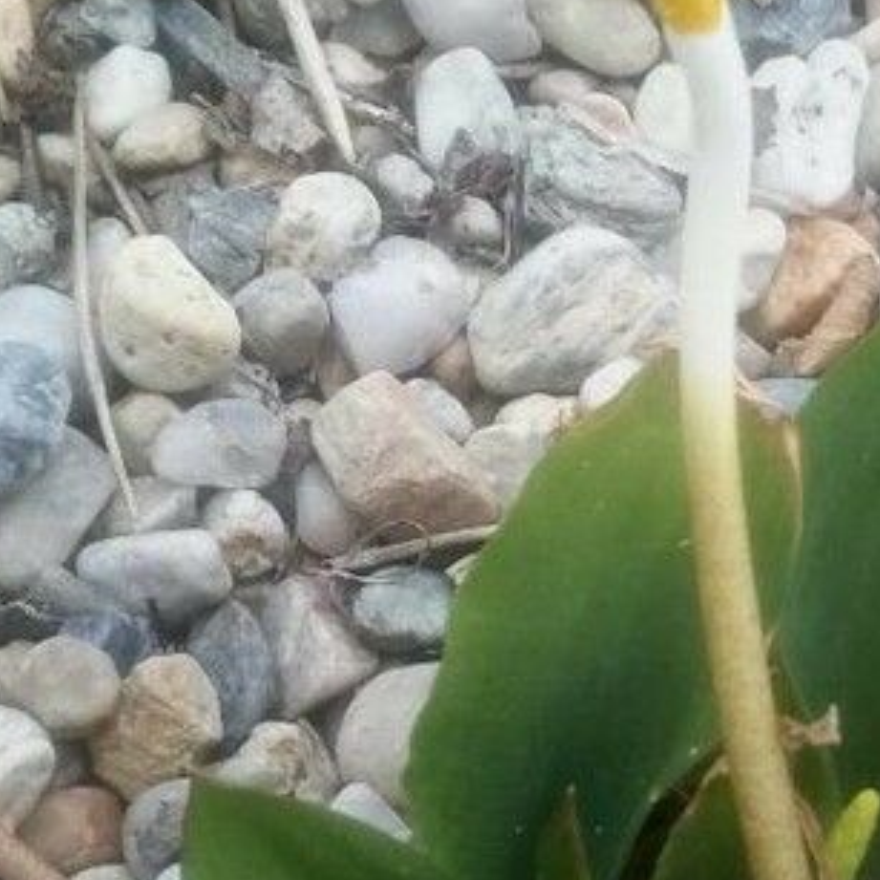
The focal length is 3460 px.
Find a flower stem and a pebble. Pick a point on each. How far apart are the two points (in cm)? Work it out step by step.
Flower stem: at (732, 528), depth ≈ 48.7 cm
Pebble: at (397, 460), depth ≈ 64.0 cm
Difference in the image plane ≈ 5.9 cm
Depth difference = 64.0 − 48.7 = 15.3 cm
Straight-line distance = √(difference in the image plane² + depth difference²) = √(5.9² + 15.3²) = 16.4 cm
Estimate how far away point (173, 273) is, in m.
0.657
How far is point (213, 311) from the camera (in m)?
0.656
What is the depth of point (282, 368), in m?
0.673
